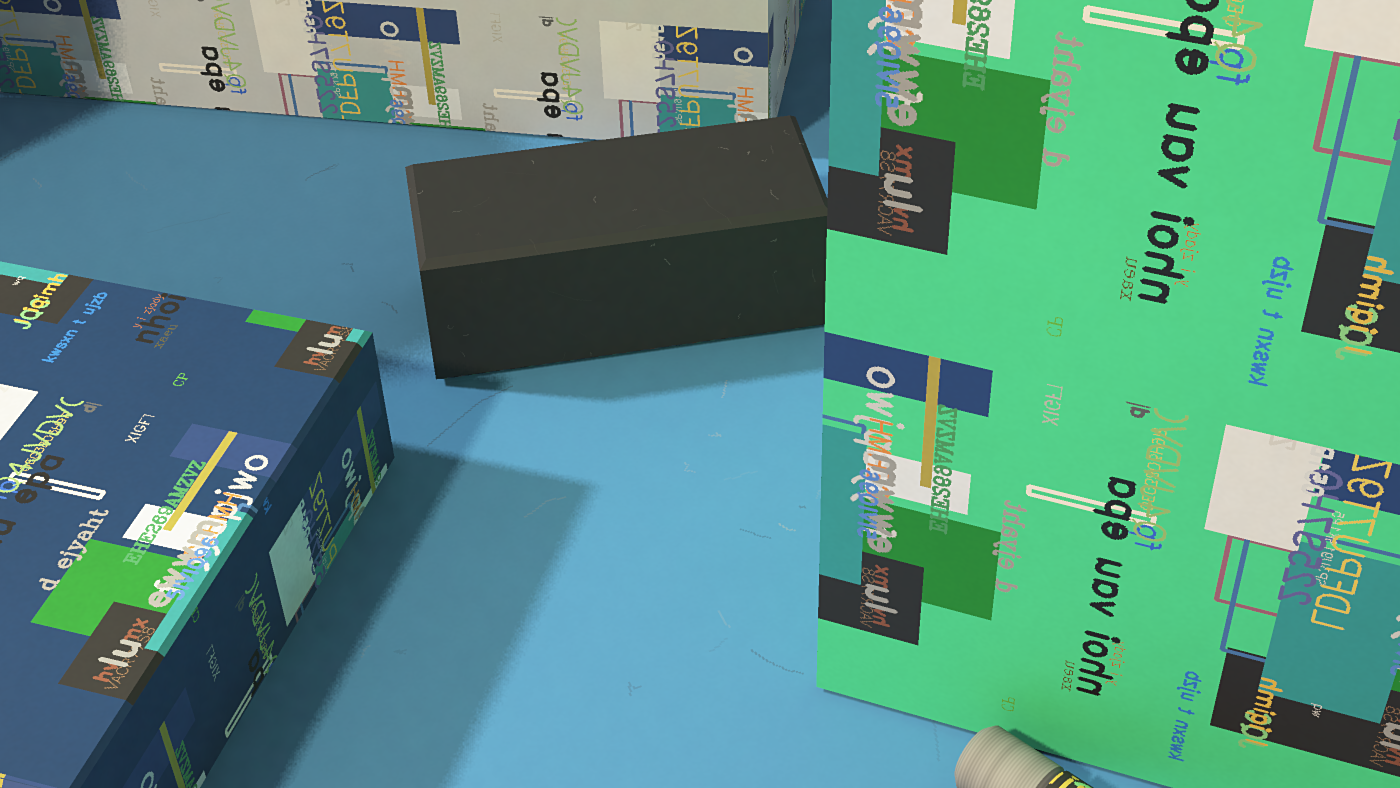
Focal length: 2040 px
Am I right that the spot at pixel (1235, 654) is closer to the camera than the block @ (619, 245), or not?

yes

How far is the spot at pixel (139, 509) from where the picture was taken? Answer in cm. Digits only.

27.1

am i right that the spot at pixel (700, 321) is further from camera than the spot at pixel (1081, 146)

yes

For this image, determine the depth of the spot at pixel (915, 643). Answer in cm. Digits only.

26.6

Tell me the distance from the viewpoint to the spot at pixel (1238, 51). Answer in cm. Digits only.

19.3

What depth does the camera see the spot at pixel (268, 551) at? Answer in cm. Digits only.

27.7

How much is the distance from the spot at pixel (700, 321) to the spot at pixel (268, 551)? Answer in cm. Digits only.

8.6

